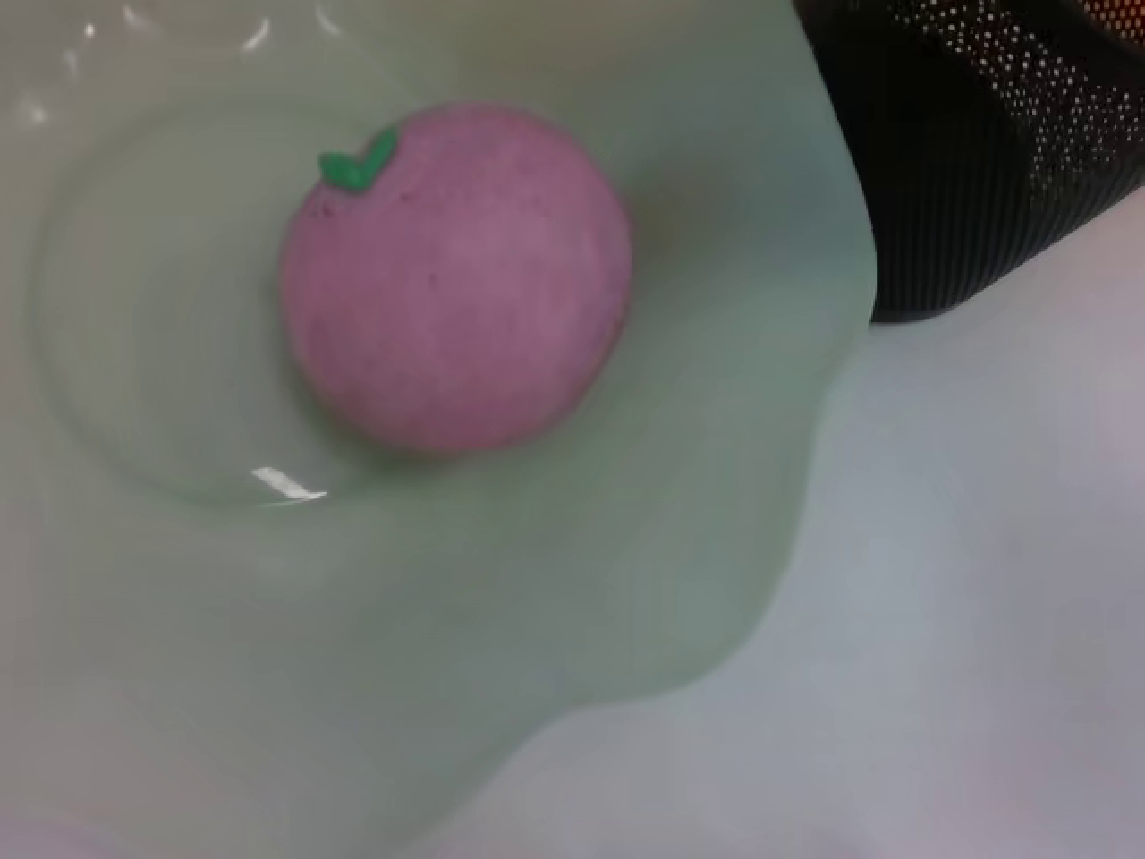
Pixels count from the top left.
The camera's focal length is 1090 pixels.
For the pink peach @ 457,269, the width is 6.4 centimeters.
